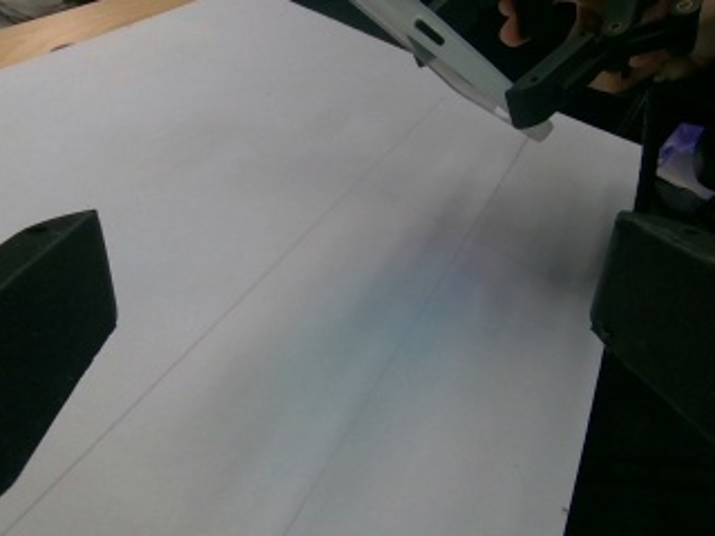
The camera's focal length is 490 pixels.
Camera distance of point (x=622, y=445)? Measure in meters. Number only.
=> 0.273
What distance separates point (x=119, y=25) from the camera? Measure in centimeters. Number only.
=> 50.2
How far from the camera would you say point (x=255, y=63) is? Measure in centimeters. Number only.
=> 47.1
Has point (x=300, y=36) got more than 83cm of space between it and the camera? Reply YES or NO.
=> NO
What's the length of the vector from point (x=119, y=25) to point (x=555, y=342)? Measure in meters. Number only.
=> 0.524
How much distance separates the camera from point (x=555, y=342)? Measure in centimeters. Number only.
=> 31.6
